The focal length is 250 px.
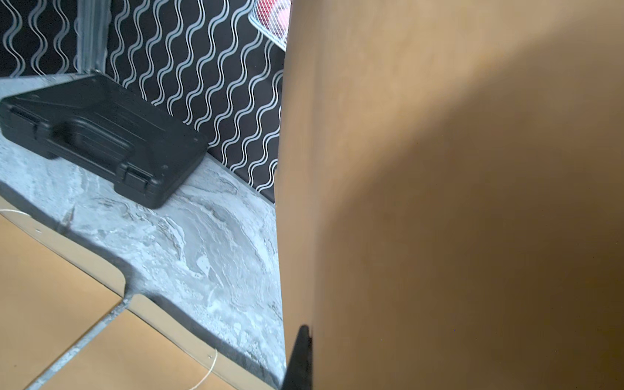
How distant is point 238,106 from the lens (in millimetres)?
572

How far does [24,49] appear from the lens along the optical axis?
19.93 inches

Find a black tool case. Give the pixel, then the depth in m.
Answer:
(101, 135), 0.390 m

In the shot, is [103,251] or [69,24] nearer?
[103,251]

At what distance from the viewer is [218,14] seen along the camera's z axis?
1.665 feet

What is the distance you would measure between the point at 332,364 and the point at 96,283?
367mm

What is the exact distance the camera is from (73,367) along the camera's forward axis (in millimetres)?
252

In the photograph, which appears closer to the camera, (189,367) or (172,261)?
(189,367)

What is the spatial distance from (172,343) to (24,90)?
51.1cm

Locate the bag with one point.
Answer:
(470, 212)

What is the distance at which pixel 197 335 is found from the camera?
33.5 centimetres

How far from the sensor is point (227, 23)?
0.510 metres

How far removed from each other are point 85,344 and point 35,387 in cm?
4.3

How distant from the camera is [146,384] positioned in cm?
27.3

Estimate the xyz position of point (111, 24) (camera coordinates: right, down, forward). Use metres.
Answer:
(-0.453, -0.360, 0.569)

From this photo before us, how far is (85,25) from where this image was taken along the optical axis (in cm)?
56.1

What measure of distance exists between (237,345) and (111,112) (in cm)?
41.4

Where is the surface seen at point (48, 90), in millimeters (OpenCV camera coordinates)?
(-407, -150, 388)
